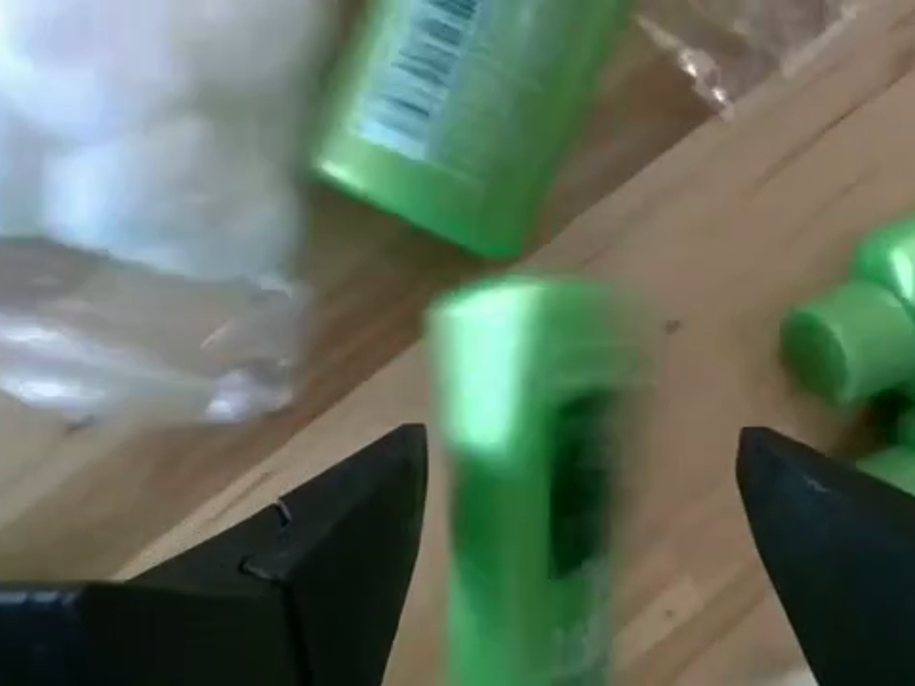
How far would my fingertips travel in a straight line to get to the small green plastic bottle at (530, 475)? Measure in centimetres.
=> 1.5 centimetres
